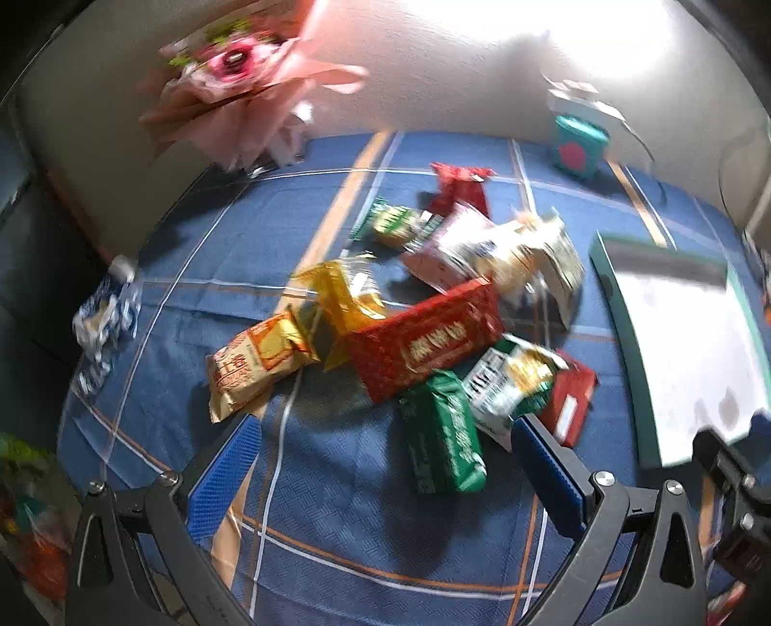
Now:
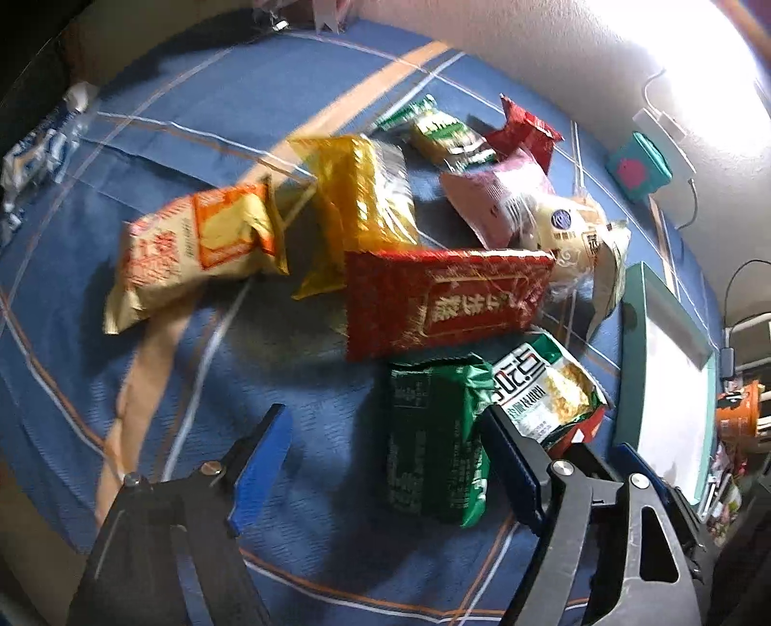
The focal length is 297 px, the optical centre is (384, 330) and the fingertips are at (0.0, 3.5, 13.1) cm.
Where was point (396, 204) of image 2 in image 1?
[365, 296]
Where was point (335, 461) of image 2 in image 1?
[377, 470]
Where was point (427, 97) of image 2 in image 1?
[378, 199]
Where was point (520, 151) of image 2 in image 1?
[457, 206]
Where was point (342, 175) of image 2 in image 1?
[329, 290]
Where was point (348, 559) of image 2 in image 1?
[403, 545]
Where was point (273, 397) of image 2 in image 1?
[329, 438]
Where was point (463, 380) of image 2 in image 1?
[431, 388]
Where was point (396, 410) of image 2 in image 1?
[406, 424]
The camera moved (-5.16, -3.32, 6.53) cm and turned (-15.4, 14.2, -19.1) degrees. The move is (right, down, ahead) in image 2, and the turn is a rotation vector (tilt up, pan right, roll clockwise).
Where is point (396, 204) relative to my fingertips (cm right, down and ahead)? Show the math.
Match in image 1: (365, 296)
Lens distortion: small
Corrected for the turn = (365, 296) rotated by (15.4, -14.2, 19.1) degrees = (313, 190)
Disparity in x = 313 - 396 = -83 px
Pixels from centre = 313 - 384 = -71 px
Depth = (focal length * move right - pixels from centre * move ahead) / disparity = (297 * (-5.16) - (-71) * 6.53) / (-83) = (-1532.52 - (-463.63)) / (-83) = -1068.89 / (-83) = 12.9 cm
Right of the camera ≈ 0.6 cm
Down from the camera ≈ -5.9 cm
Offset = (right, down, depth) - fingertips = (0.6, -5.9, 12.9) - (0.0, 3.5, 13.1) = (0.6, -9.4, -0.2) cm
If I closed now, would that point be between the fingertips? no
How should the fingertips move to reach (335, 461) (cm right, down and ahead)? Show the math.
Match in image 1: (377, 470)
Lens distortion: small
Corrected for the turn = (377, 470) rotated by (15.4, -14.2, 19.1) degrees = (274, 366)
Disparity in y = 366 - 461 = -95 px
Pixels from centre = 366 - 330 = 36 px
Depth = (focal length * move down - pixels from centre * move ahead) / disparity = (297 * (-3.32) - 36 * 6.53) / (-95) = (-986.04 - 235.08) / (-95) = -1221.12 / (-95) = 12.9 cm
Right of the camera ≈ -2.3 cm
Down from the camera ≈ 6.1 cm
Offset = (right, down, depth) - fingertips = (-2.3, 6.1, 12.9) - (0.0, 3.5, 13.1) = (-2.3, 2.6, -0.2) cm
If I closed now, would that point be between the fingertips? no
